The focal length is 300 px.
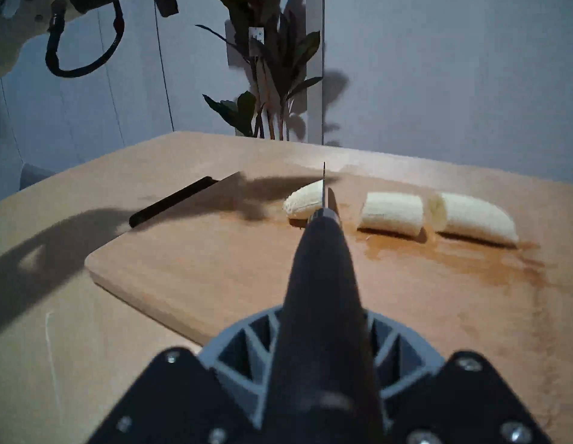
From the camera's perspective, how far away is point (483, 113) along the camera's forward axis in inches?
43.33

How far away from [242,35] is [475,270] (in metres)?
1.429

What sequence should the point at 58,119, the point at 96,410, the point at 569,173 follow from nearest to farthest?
the point at 96,410, the point at 569,173, the point at 58,119

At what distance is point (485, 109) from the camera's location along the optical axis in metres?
1.089

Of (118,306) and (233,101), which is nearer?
(118,306)

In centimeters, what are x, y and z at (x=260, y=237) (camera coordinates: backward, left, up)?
(-24.6, 2.3, -1.3)

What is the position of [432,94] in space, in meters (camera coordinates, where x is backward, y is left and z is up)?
(-1.317, -0.702, 0.627)

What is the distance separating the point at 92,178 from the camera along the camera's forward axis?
0.453 meters

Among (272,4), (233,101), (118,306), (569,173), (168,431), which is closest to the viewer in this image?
(168,431)

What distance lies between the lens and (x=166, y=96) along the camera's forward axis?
7.332 feet

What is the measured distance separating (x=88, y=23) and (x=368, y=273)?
292.0cm

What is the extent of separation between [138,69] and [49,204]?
6.890ft

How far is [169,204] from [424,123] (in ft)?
4.709

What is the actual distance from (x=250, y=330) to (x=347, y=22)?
66.31 inches

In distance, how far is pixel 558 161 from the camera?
1001 mm

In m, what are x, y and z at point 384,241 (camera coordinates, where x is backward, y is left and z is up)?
(-0.227, -0.077, -0.016)

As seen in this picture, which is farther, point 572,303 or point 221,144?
point 221,144

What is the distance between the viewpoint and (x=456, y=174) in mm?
387

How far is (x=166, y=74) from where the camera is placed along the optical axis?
214.4 centimetres

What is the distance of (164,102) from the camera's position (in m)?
2.242

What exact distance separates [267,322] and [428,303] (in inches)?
4.66

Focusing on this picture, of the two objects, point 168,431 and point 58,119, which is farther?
point 58,119

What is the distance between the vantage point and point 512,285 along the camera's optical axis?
0.170m
